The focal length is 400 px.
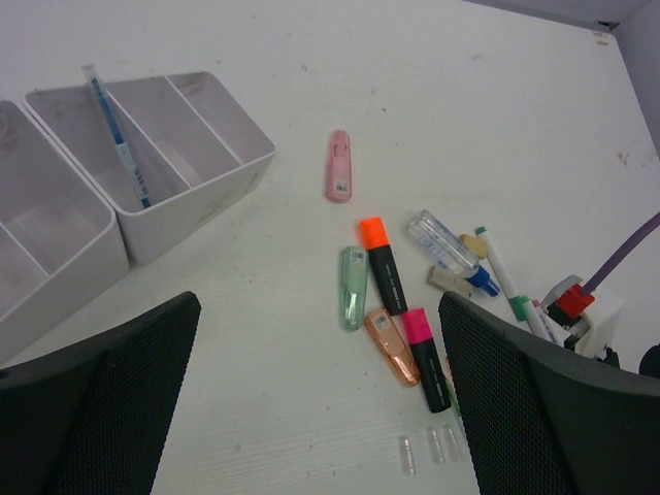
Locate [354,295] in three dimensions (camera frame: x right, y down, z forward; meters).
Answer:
(0.018, 0.045, 0.403)

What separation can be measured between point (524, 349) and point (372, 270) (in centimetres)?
33.4

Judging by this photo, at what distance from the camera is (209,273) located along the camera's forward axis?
14.57 inches

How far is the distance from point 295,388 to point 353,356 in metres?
0.07

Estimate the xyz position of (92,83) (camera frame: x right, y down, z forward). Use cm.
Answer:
(-15.7, -10.8, 25.5)

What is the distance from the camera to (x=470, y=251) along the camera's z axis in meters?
0.45

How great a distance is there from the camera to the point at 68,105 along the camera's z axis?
0.25 m

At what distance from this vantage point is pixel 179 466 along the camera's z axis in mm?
322

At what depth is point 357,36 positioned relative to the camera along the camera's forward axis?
20.19 inches

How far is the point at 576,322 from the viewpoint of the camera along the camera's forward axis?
318 mm

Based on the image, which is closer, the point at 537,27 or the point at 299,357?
the point at 299,357

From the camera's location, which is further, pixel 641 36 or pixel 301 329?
pixel 641 36

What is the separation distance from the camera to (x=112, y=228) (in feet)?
0.76

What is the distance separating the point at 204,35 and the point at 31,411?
45.9 centimetres

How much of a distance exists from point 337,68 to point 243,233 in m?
0.24

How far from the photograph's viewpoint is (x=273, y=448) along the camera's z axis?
1.150 ft

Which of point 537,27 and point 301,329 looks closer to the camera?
point 301,329

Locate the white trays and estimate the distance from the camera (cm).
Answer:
(197,206), 30.9 cm
